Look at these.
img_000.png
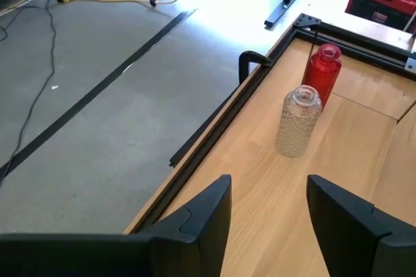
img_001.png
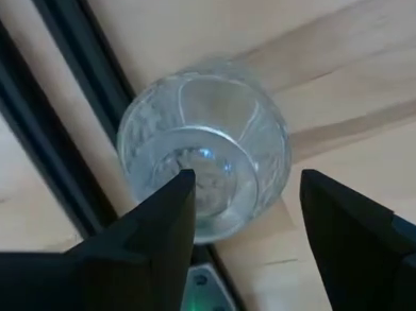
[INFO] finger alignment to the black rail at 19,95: 12.7 cm to the left, 0.1 cm up
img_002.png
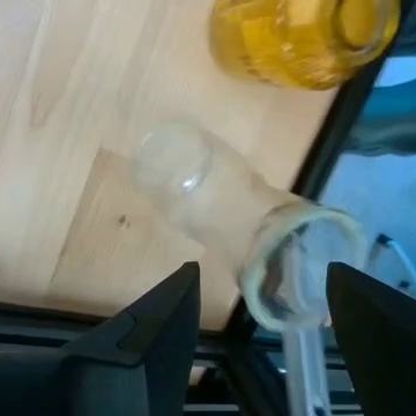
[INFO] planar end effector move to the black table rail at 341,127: 7.6 cm to the right, 1.8 cm up
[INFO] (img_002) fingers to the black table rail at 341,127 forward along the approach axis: 19.7 cm
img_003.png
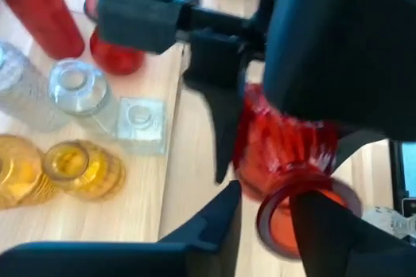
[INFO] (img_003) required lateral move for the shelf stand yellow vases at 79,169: left
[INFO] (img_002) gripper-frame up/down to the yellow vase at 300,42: 7.0 cm up
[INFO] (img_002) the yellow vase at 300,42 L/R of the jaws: right
